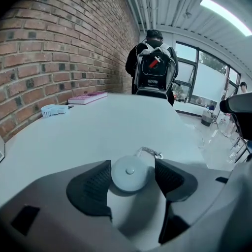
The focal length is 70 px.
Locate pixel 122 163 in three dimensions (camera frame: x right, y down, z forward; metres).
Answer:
(-0.006, 0.051, 0.096)

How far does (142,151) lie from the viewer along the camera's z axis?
0.130 meters

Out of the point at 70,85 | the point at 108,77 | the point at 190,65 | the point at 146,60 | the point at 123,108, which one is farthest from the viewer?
the point at 190,65

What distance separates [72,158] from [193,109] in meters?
3.500

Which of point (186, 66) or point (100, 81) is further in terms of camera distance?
point (186, 66)

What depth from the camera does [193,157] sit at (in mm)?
107

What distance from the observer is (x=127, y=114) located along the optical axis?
263 mm

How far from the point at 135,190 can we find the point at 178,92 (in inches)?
126.85

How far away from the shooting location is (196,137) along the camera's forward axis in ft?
4.166

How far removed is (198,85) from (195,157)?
11.430ft

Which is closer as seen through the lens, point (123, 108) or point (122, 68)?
point (123, 108)

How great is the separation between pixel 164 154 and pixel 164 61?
76.3cm

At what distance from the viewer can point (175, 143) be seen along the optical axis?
0.142 metres

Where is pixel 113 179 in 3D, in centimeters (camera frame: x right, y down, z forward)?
(-2.0, 7.9, 9.7)

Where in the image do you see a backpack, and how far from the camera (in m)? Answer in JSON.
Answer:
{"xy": [153, 69], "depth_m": 0.543}

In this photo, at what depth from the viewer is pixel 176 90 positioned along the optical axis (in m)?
2.238

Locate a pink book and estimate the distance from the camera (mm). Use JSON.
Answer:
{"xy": [88, 97], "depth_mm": 397}

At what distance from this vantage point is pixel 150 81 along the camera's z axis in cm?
61.4

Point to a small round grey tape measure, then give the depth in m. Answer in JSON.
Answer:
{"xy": [129, 173], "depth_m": 0.084}

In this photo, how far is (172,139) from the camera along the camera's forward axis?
15.5 centimetres
